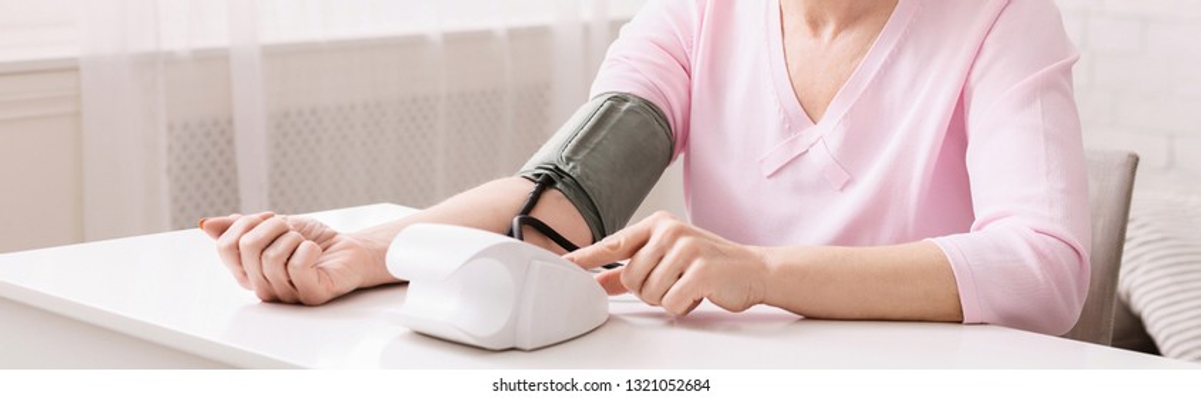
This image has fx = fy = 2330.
More than 0.07 m wide: is that true of the blood pressure cuff seen at 606,158?
Yes.
